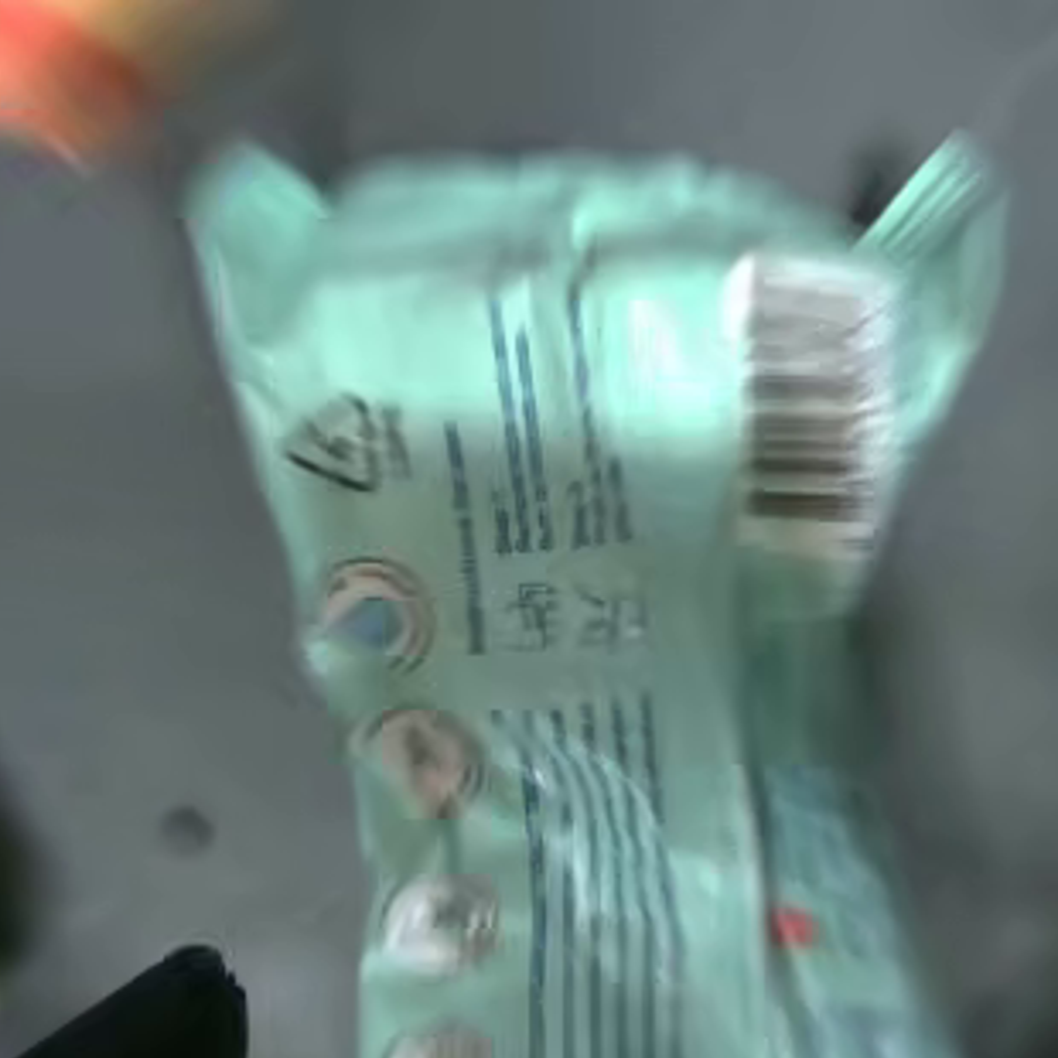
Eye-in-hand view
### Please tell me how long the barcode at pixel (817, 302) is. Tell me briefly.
It's 30 mm long.

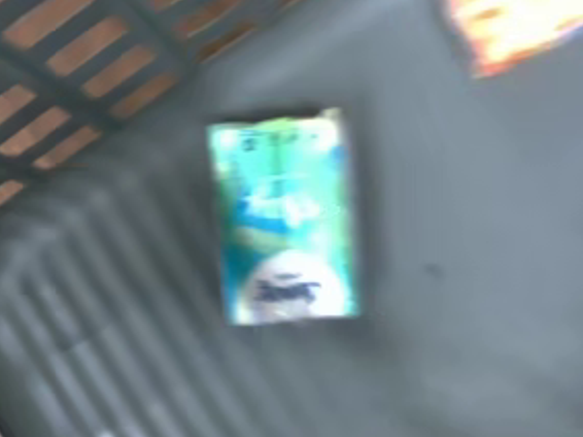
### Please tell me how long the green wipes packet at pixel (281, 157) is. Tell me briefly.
It's 73 mm long.

